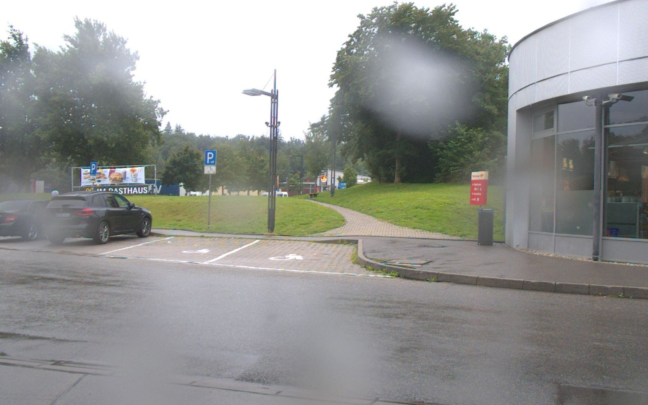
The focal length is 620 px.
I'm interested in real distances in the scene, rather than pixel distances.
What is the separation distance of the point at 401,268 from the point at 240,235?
11.0 meters

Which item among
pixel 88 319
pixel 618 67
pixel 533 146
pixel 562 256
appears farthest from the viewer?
pixel 533 146

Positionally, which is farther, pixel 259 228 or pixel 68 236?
pixel 259 228

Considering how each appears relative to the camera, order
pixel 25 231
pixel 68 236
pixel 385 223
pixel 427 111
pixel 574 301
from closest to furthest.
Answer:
pixel 574 301, pixel 68 236, pixel 25 231, pixel 385 223, pixel 427 111

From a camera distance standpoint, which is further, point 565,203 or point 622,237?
point 565,203

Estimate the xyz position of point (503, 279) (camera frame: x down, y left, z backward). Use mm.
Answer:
(1237, -3046, -10497)

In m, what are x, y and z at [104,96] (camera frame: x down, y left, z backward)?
(-8.16, 17.76, -49.92)

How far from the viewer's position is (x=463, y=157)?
40701mm

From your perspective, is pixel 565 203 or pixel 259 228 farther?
pixel 259 228

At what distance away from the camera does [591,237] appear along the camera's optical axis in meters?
14.3

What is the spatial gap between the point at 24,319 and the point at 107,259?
26.5 ft

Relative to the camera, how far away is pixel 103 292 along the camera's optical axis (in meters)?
9.89

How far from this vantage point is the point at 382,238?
61.8 ft

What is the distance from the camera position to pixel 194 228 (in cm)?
2528

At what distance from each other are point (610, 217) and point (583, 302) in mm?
5952

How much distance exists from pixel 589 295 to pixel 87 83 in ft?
167

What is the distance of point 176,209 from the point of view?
100ft

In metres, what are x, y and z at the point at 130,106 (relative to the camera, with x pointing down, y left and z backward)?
(-7.52, 15.88, -50.62)

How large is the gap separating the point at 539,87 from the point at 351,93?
27780mm

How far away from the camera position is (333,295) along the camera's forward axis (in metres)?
9.53

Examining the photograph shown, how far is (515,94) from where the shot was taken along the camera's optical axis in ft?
56.3

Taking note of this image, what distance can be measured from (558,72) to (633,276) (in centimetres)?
578

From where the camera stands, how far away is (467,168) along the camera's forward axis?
40156 mm
